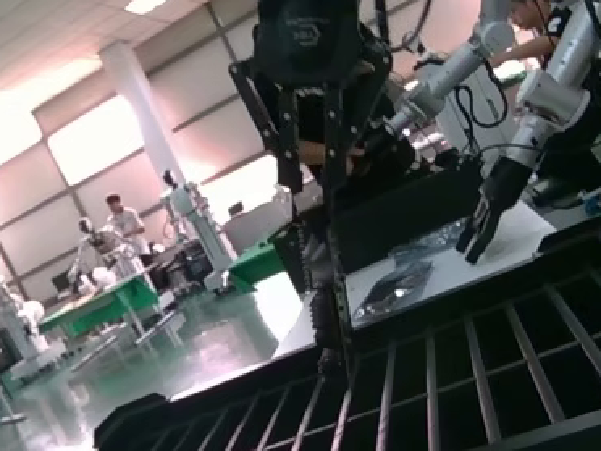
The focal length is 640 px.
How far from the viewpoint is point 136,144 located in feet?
25.319

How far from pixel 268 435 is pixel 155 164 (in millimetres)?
7369

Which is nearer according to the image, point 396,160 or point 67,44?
point 396,160

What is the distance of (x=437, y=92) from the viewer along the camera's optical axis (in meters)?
1.673

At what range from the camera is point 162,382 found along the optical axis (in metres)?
4.261

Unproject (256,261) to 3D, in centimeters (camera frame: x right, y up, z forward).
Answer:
(-21.3, -16.9, 299.2)

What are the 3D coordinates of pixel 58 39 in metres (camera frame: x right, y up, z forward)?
(-2.708, 2.085, 6.942)

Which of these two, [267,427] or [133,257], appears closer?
[267,427]

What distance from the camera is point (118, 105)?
25.484 feet

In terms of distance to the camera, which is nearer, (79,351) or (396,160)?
(396,160)

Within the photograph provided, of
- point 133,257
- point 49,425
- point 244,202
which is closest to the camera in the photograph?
point 49,425

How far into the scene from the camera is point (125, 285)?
5992mm

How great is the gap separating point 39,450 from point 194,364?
3.847ft

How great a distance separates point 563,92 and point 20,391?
6.273 metres

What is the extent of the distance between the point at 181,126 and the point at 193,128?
148mm

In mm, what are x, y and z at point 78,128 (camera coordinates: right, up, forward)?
(-2788, 1216, 7779)

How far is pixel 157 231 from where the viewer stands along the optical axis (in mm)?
7637

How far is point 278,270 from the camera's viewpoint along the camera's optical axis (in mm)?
3013

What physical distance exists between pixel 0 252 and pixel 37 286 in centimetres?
65.3

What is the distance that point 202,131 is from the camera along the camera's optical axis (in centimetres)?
773.9

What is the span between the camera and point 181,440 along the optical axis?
2.130ft

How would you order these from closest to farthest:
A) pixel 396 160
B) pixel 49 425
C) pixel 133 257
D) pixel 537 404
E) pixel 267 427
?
pixel 537 404, pixel 267 427, pixel 396 160, pixel 49 425, pixel 133 257

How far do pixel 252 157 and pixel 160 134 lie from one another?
116.8 cm
